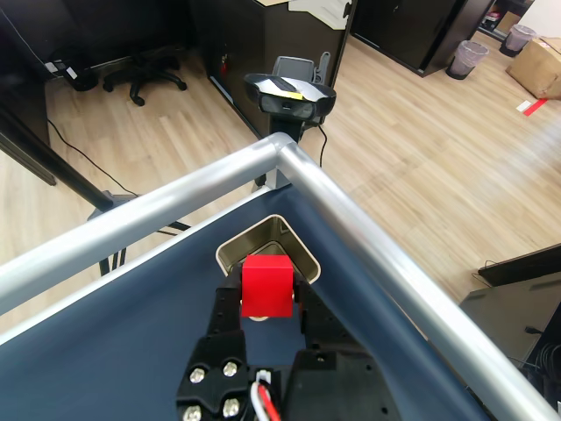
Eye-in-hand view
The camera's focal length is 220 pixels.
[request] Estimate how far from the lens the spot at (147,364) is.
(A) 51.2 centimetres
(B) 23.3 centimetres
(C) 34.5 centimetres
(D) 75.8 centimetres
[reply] B
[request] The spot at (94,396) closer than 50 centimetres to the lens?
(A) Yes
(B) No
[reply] A
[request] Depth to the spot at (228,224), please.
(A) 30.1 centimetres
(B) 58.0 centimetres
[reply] A
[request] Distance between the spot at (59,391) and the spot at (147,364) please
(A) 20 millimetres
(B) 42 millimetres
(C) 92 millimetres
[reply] C
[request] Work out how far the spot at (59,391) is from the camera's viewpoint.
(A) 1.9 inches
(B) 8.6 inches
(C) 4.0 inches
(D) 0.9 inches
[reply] B
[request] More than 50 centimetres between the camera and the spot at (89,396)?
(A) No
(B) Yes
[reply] A
